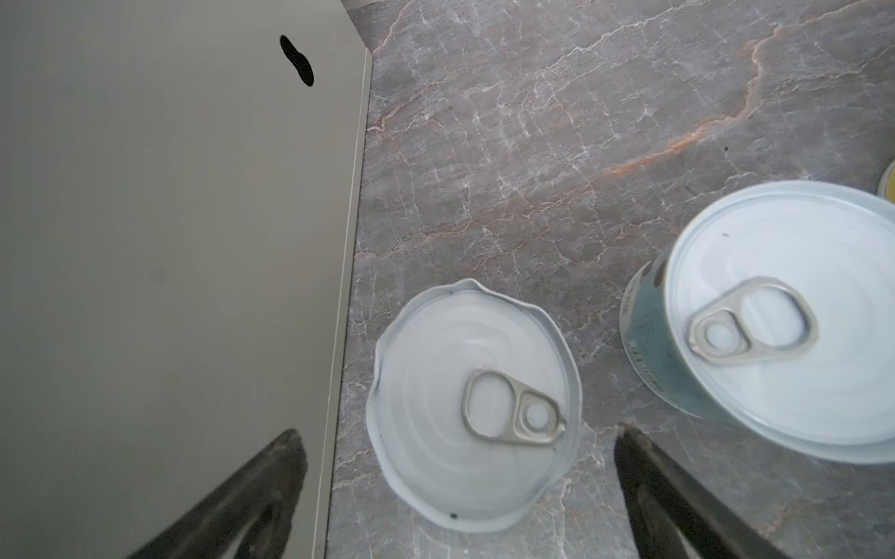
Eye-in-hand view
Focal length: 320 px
The lateral move that lines the hand up with the white pull-tab lid seen at (473, 404) is 0.006 m right.
For the fingertips to be even with the white pull-tab lid seen at (473, 404), the arm must advance 0.015 m.
